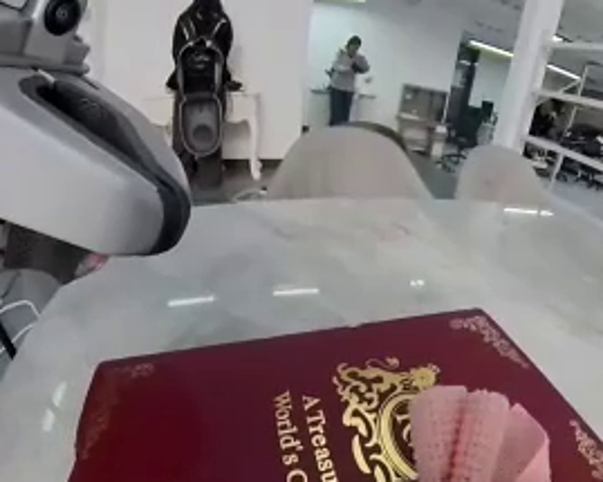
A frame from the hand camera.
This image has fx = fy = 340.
Input: Work out how far the spot at pixel (x=424, y=30) is from the book at (x=223, y=413). (in m) Round it.
Output: About 5.6 metres apart.
Input: How far away does the spot at pixel (x=288, y=70) sit from the point where this was shot? (in m) Round it.
Output: The camera is 3.3 metres from the spot at pixel (x=288, y=70).
Input: Tell me the distance between the spot at pixel (x=319, y=30) and the cloth at (x=453, y=480). (in m) Round it.
Output: It comes to 5.2 metres.
Input: Give me the range from the camera to the spot at pixel (x=465, y=68). (in m) Round it.
Output: Approximately 4.5 metres.
